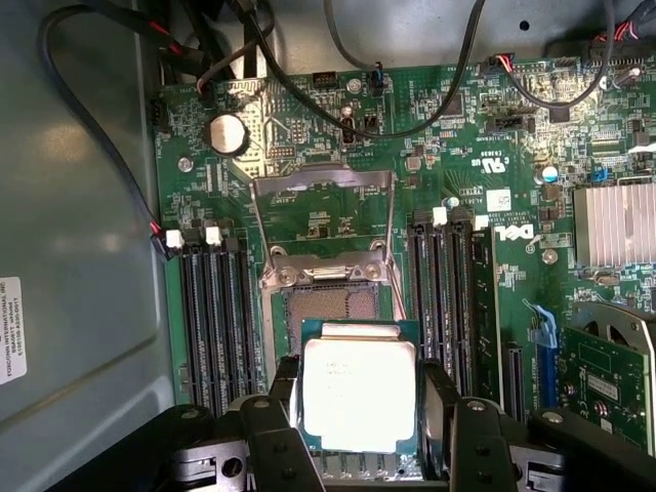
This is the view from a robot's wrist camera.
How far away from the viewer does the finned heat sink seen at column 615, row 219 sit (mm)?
About 207 millimetres from the camera.
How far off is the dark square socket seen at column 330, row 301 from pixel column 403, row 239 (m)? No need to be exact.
Looks like 0.05 metres.
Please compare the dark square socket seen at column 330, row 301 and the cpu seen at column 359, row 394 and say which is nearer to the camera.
The cpu is closer to the camera.
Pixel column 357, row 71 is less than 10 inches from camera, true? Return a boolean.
true
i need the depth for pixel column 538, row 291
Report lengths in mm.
That's 220 millimetres.
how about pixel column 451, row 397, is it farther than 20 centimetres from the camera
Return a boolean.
false
